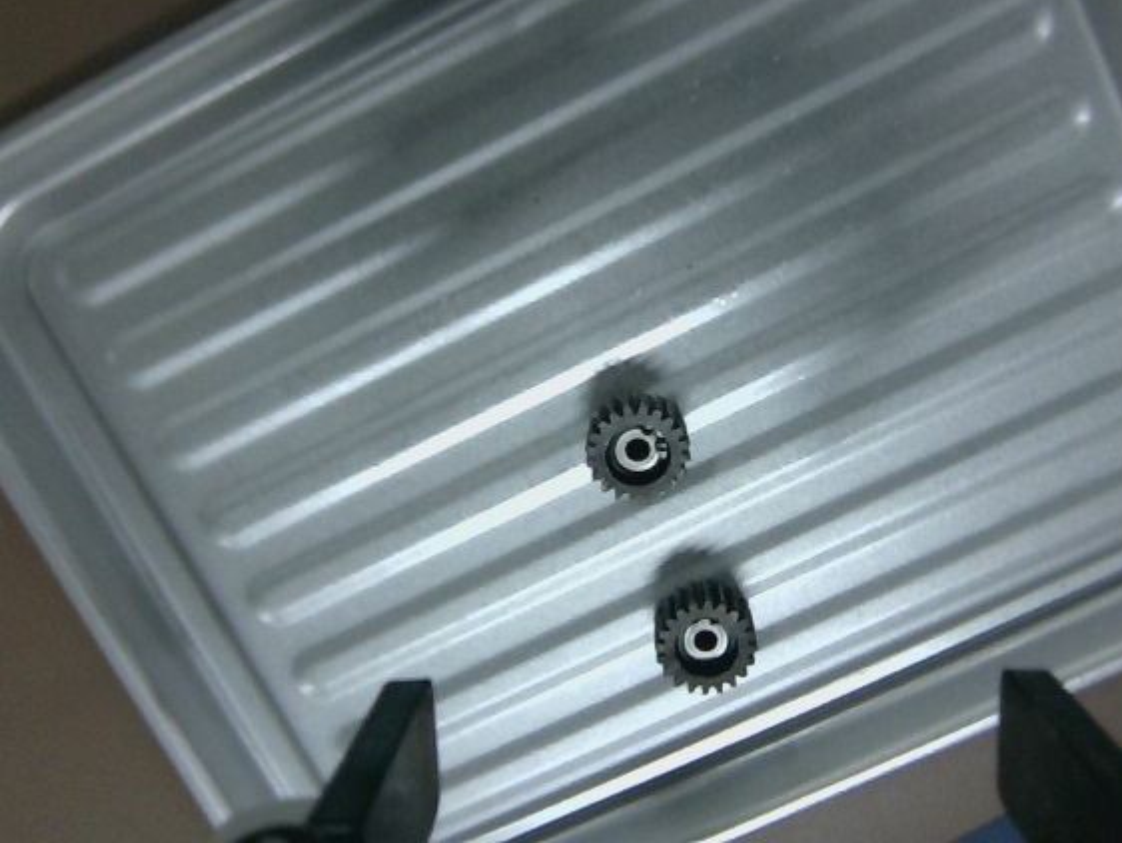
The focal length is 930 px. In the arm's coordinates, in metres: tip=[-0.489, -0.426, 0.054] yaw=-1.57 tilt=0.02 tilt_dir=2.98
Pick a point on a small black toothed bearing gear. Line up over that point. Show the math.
Small black toothed bearing gear: pixel (707, 642)
Going straight down, the gripper lands at: (698, 607)
Offset right in the picture: about 0.002 m
Offset up in the picture: about -0.009 m
Picture right, in the arm's axes = (cos(yaw), sin(yaw)) = (cos(-1.57), sin(-1.57)) = (0.001, -1.000)
Picture up, in the arm's axes = (-sin(yaw), cos(yaw)) = (1.000, 0.001)
Move = offset right * picture right + offset up * picture up = 0.002 * (0.001, -1.000) + (-0.009) * (1.000, 0.001) = (-0.009, -0.002) m
New position = tip + move = (-0.489, -0.426) + (-0.009, -0.002) = (-0.498, -0.428) m
Length of the move = sqrt((-0.009)^2 + (-0.002)^2) = 0.009 m
Lined up before the move (within 0.02 m)? 0.009 < 0.02, so yes
